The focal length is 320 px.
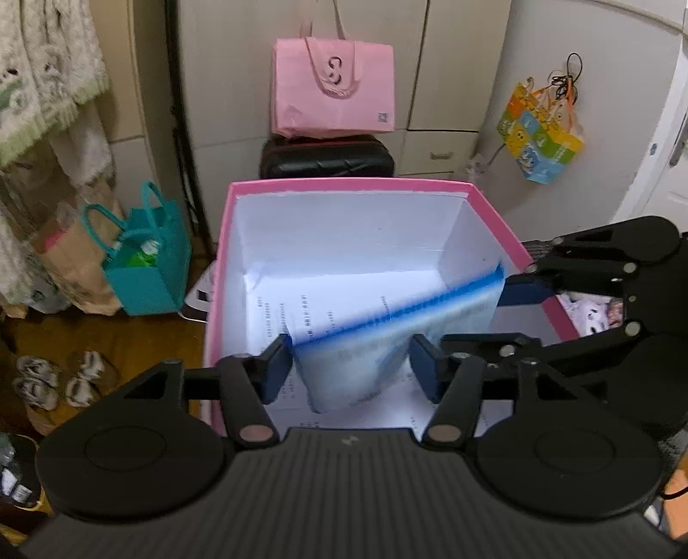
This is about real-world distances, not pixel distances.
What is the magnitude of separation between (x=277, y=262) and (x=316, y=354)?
161 mm

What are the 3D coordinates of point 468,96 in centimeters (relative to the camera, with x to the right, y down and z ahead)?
(43.9, -61.1, 98.8)

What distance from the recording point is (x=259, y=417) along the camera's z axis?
67 millimetres

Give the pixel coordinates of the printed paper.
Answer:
(297, 318)

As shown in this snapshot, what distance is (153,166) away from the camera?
0.898 meters

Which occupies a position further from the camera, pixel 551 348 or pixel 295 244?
pixel 295 244

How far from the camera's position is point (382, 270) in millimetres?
319

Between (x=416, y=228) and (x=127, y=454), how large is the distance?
275 mm

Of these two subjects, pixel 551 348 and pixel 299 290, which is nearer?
pixel 551 348

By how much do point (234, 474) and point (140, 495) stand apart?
0.72 inches

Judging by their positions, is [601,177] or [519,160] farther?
[519,160]

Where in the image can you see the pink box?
[348,187]

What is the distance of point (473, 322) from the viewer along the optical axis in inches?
6.59

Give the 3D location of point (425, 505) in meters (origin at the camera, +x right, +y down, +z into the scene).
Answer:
(0.012, 0.037, 0.038)

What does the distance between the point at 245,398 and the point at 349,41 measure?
873 mm

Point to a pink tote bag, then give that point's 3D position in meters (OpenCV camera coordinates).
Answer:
(333, 86), at (-0.035, -0.453, 0.722)

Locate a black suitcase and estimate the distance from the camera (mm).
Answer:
(327,157), 783 mm

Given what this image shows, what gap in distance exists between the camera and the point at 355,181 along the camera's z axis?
24.2 centimetres

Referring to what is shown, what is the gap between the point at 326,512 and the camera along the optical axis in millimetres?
38

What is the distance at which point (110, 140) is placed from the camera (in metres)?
0.771

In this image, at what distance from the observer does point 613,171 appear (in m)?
0.604
